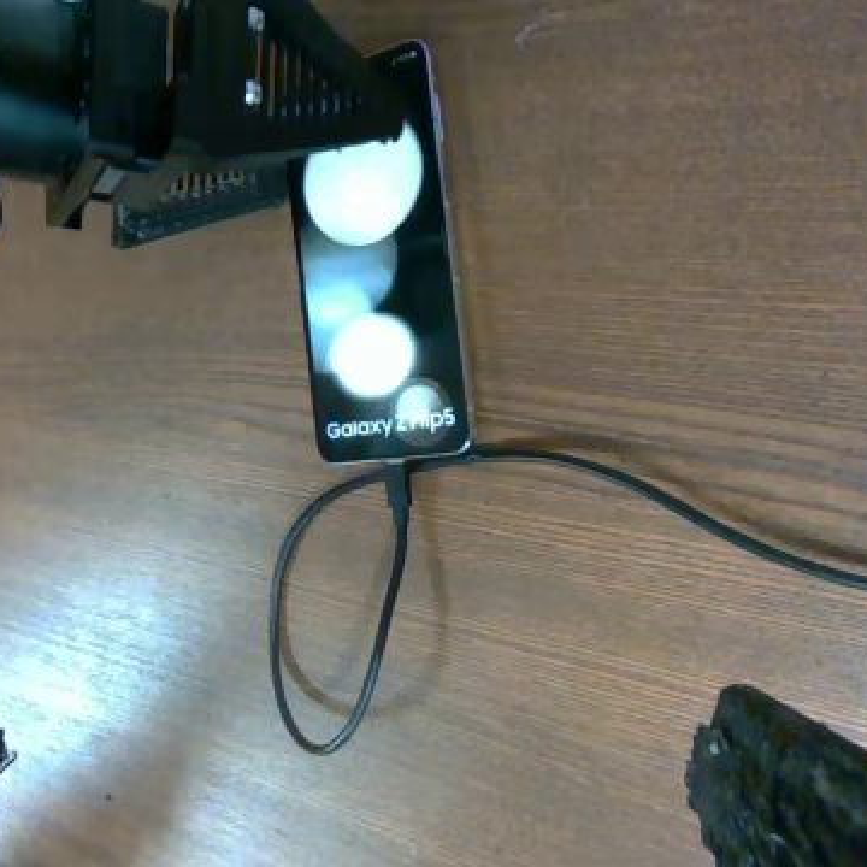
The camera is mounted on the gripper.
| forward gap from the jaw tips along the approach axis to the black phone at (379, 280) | 0.247 metres. |
